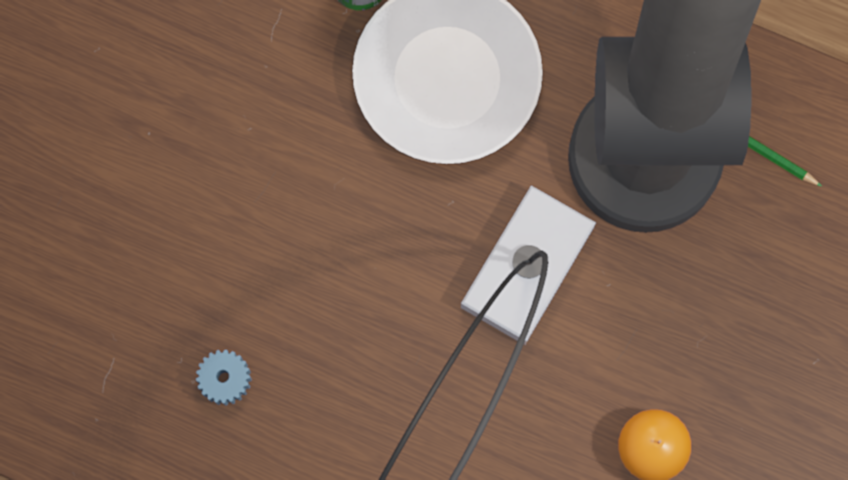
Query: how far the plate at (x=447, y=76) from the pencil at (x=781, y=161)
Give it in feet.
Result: 1.0 feet
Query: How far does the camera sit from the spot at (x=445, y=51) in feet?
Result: 5.9 feet
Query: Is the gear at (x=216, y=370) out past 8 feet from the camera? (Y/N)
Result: N
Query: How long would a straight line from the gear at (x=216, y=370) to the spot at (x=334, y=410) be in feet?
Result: 0.4 feet
